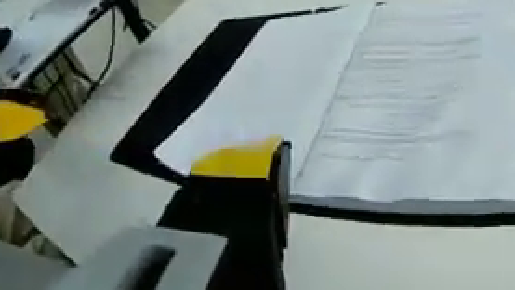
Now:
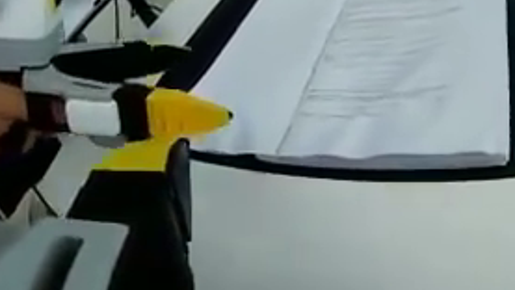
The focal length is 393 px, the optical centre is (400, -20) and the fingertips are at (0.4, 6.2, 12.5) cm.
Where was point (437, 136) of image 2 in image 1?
[461, 182]
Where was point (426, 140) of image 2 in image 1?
[450, 185]
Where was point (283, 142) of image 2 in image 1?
[297, 181]
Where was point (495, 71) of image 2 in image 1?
out of view
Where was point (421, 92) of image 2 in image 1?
[442, 137]
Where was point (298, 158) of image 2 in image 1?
[315, 199]
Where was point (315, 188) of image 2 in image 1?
[331, 229]
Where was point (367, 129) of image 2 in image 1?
[388, 172]
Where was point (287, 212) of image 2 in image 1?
[302, 252]
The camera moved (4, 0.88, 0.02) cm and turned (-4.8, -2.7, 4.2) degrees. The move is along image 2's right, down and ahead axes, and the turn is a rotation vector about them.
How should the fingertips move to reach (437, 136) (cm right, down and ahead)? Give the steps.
Same point in image 1: (461, 182)
Lens distortion: too large to triangulate
Depth ~ 25.8 cm
Right of the camera ~ 2.6 cm
Down from the camera ~ 10.9 cm
Offset = (right, down, depth) - fingertips = (2.6, 10.9, 25.8) - (0.4, 6.2, 12.5) = (2.2, 4.7, 13.3) cm
Would closing now pinch that exact spot? no
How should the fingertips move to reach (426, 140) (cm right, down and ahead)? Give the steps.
Same point in image 1: (450, 185)
Lens distortion: too large to triangulate
Depth ~ 25.8 cm
Right of the camera ~ 1.8 cm
Down from the camera ~ 11.1 cm
Offset = (right, down, depth) - fingertips = (1.8, 11.1, 25.8) - (0.4, 6.2, 12.5) = (1.4, 4.9, 13.3) cm
Would closing now pinch that exact spot? no
